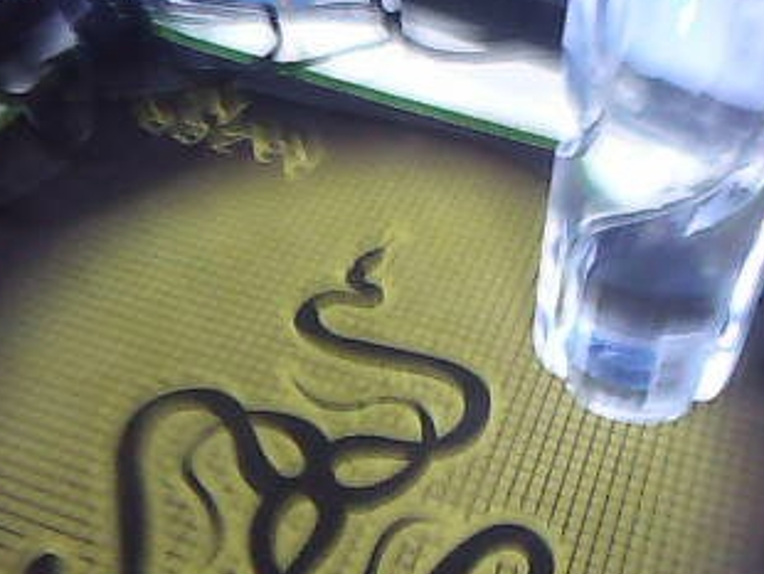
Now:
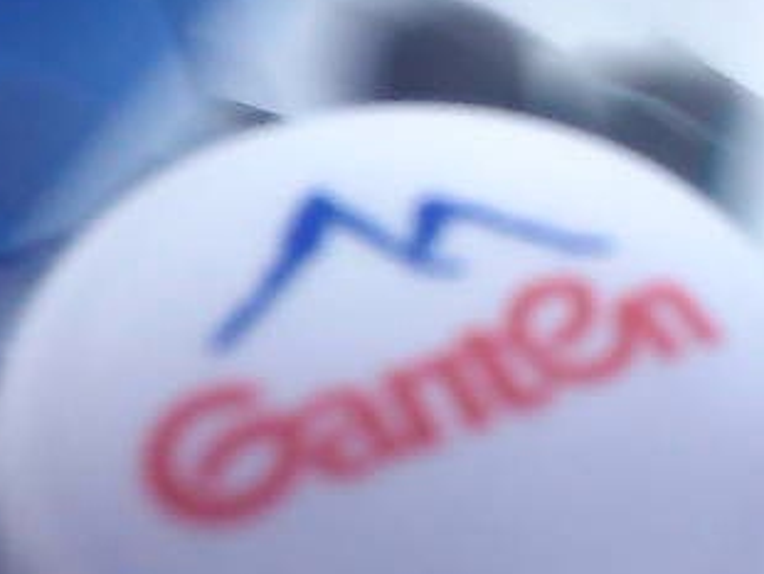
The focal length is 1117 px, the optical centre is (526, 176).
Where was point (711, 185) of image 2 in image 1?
out of view
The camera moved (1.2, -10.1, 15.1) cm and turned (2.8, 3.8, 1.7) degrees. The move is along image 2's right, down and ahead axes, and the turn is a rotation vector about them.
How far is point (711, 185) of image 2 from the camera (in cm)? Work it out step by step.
Match in image 1: out of view, so can't triangulate
Estimated depth ~ 34.5 cm
